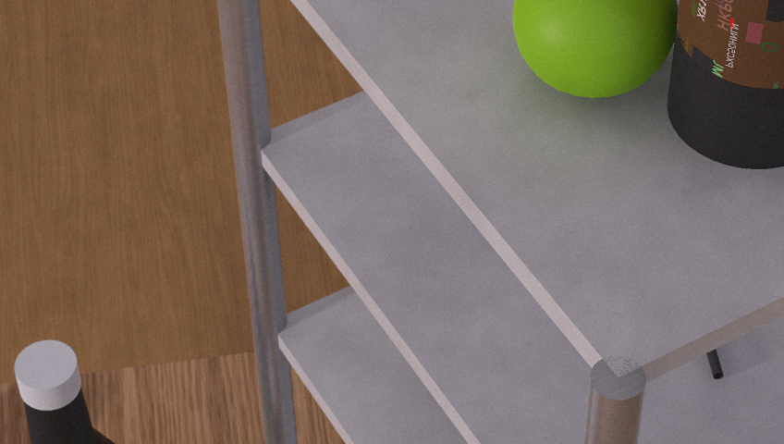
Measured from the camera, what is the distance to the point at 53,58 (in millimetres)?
2627

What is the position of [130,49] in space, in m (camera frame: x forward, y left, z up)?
(2.636, 0.345, 0.228)

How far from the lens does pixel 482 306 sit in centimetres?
84.2

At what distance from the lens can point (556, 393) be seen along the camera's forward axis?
0.811 metres

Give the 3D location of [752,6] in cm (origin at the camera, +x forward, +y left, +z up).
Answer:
(65.5, -11.8, 7.1)

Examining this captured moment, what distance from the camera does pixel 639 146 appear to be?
71.8 cm

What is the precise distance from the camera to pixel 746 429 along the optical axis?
0.798 meters

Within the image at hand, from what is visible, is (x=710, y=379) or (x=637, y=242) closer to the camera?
(x=637, y=242)

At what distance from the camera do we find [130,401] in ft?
4.346

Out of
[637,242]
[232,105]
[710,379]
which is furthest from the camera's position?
[232,105]

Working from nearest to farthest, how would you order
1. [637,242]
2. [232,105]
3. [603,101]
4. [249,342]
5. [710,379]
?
[637,242] → [603,101] → [710,379] → [232,105] → [249,342]

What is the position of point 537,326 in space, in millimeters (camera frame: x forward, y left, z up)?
(835, -61, -43)

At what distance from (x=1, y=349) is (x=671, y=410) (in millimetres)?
1601

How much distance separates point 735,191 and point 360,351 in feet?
1.092

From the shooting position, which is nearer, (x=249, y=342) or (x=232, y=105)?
(x=232, y=105)

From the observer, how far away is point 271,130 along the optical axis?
0.914 metres

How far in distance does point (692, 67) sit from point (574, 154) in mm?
54

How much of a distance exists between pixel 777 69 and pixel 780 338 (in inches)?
7.36

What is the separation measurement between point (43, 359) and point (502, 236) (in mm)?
351

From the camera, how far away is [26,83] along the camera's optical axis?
2.596 metres

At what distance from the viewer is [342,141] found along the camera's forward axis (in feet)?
2.982

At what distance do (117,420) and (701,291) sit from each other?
710 mm
